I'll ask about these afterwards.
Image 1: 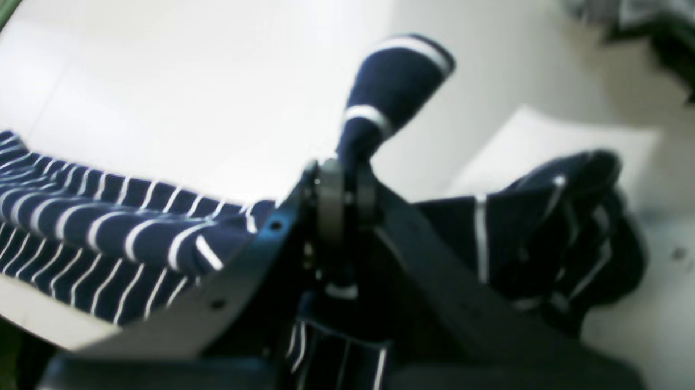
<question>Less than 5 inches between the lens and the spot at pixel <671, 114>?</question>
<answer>no</answer>
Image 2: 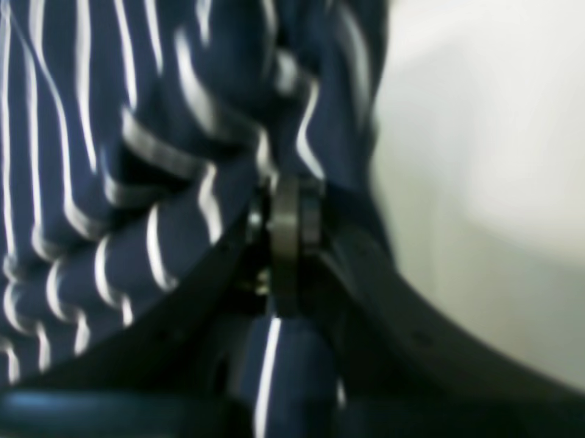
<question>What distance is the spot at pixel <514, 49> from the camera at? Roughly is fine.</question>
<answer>4 inches</answer>
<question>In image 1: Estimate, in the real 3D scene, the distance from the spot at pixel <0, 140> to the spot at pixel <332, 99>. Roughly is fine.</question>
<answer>17 inches</answer>
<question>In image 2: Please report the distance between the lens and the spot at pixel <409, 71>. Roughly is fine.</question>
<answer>5 inches</answer>
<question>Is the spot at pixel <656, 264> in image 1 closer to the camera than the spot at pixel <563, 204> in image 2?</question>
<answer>no</answer>
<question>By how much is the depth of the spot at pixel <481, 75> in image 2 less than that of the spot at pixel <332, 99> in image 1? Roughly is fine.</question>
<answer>8 inches</answer>
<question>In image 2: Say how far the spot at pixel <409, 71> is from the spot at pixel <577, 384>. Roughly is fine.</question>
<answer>5 inches</answer>
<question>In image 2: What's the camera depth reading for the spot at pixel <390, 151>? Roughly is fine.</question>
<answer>5 inches</answer>
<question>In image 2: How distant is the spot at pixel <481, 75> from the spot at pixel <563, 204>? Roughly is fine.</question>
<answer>2 inches</answer>
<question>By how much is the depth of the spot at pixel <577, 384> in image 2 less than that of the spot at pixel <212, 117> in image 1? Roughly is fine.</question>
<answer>9 inches</answer>
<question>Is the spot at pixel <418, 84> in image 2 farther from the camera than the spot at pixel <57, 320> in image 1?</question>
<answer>no</answer>
